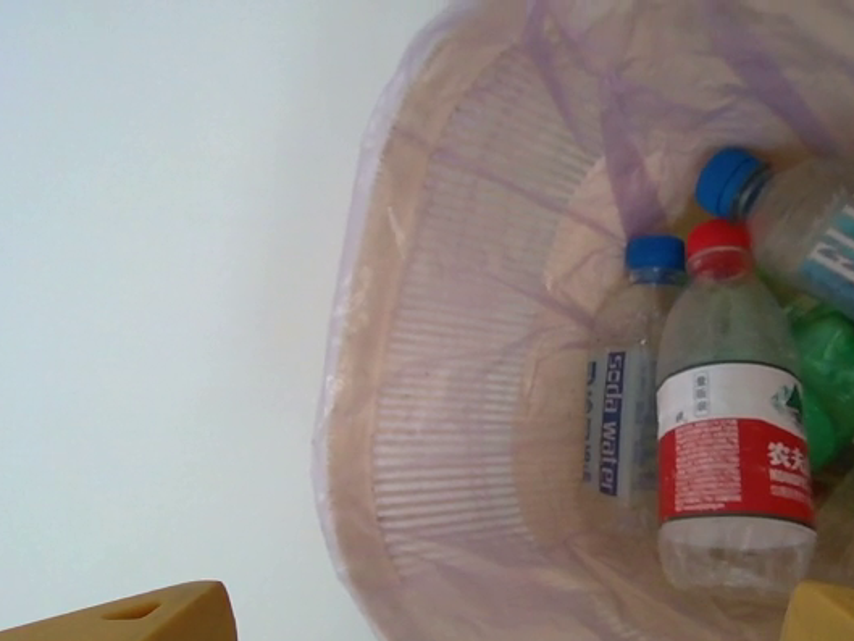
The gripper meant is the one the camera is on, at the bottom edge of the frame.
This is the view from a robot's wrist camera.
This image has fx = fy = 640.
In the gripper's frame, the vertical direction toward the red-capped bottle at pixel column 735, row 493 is down.
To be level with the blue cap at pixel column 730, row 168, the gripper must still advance 24 cm.
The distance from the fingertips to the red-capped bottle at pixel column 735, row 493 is 17 cm.
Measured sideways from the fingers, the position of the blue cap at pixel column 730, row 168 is 10 cm right.
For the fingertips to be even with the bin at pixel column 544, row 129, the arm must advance 22 cm.
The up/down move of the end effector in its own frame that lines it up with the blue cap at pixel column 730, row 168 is 3 cm up.
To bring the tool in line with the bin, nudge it right.
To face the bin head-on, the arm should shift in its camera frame up.
